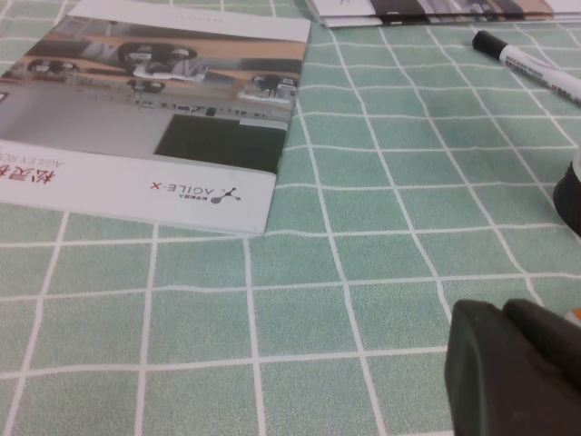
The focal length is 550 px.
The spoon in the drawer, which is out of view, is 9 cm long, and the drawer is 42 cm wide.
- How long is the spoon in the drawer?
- 9 cm
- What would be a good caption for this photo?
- Printed sheets and a marker lie on a green checked tablecloth.
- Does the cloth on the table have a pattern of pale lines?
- Yes, it does.
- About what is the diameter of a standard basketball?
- About 24 cm
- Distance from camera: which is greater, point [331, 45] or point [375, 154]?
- point [331, 45]
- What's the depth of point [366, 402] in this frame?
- 23.5 cm
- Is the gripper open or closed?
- Can't tell from this view.
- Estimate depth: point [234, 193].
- 32.9 cm
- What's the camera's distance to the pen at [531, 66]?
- 46.9 cm
